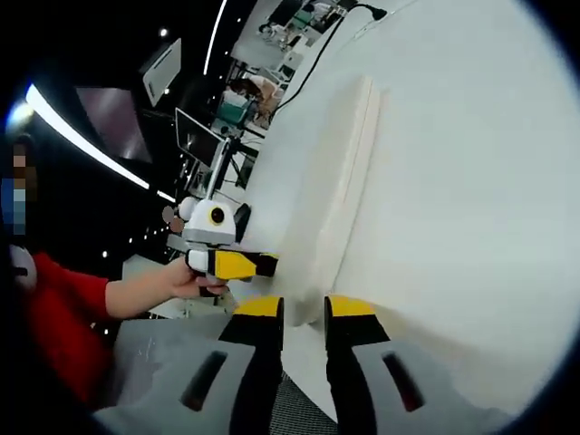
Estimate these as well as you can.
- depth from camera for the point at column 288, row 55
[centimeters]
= 275.8
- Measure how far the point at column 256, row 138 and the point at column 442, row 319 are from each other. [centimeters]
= 222.3
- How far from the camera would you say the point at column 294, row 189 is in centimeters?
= 27.6
